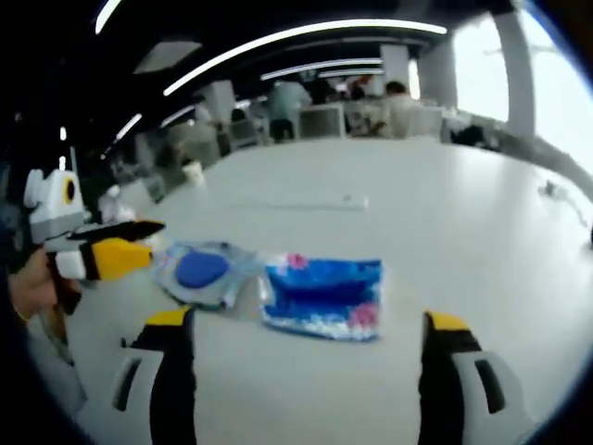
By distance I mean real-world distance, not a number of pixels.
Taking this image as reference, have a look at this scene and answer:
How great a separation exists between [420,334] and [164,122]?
18.202 ft

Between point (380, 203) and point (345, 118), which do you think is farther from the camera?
point (345, 118)

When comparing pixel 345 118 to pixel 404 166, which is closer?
pixel 404 166

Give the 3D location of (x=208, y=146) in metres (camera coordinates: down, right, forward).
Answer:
(-1.389, -1.682, 2.951)

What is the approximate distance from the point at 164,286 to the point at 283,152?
0.70 m

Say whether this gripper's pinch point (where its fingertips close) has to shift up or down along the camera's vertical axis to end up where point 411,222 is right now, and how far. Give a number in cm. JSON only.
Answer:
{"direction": "up", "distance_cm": 6.1}

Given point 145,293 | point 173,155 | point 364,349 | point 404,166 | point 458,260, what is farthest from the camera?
point 173,155

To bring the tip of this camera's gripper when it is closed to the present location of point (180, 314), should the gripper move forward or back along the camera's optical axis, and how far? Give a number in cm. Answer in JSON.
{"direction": "back", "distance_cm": 4.6}

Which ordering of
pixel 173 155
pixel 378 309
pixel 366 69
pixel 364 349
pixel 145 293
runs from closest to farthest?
1. pixel 364 349
2. pixel 378 309
3. pixel 145 293
4. pixel 173 155
5. pixel 366 69

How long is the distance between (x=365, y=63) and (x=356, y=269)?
591.7cm

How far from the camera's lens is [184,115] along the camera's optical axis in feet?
11.98

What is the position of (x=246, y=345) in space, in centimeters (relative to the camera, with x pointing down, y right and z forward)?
(13.0, -6.3, 18.0)

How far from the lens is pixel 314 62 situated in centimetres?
392.8

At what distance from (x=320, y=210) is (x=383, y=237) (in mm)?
135

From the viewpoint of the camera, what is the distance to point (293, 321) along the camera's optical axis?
0.19 metres

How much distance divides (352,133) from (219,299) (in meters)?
1.63

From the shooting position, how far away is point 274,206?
0.42 metres

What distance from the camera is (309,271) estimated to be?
0.24 metres

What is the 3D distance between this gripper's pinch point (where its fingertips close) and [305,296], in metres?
0.08

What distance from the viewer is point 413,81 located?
3475 millimetres

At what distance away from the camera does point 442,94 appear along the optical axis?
2.65m

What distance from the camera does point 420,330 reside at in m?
0.16

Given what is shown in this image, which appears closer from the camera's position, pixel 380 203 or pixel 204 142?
pixel 380 203

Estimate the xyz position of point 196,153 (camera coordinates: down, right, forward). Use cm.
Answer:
(-138.6, -203.9, 316.0)

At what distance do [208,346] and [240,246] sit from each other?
0.590ft

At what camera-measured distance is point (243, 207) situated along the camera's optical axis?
17.32 inches

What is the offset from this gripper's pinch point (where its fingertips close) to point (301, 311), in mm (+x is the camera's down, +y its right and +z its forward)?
(37, -14, 73)
